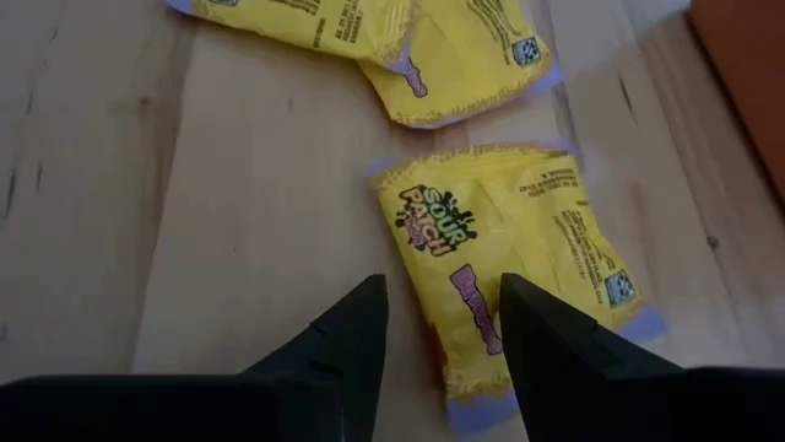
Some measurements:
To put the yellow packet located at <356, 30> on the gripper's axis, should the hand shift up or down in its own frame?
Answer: Up.
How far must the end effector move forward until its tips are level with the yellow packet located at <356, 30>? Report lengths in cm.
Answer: Roughly 4.9 centimetres.
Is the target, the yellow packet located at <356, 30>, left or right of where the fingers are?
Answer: left
